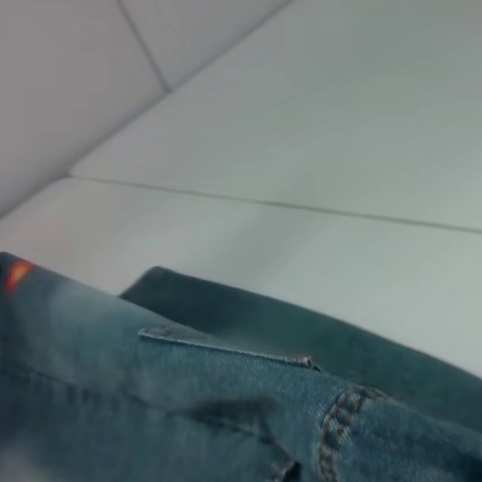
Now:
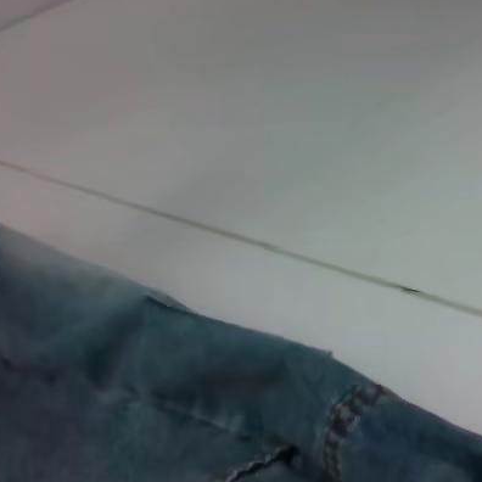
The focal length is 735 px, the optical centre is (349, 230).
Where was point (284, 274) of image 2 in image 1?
[463, 244]
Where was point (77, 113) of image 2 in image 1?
[262, 142]
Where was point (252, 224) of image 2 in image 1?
[427, 207]
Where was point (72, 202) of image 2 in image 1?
[274, 215]
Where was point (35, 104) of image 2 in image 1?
[227, 140]
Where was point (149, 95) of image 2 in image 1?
[318, 114]
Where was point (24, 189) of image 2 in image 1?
[235, 211]
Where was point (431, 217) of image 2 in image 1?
out of view
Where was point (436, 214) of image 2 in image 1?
out of view
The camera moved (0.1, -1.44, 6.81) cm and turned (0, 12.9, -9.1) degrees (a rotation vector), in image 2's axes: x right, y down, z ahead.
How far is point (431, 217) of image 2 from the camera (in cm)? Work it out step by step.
Match in image 1: out of view, so can't triangulate
Depth ≈ 50.5 cm
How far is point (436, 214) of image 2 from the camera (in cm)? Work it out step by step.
Match in image 1: out of view, so can't triangulate
Depth ≈ 50.8 cm
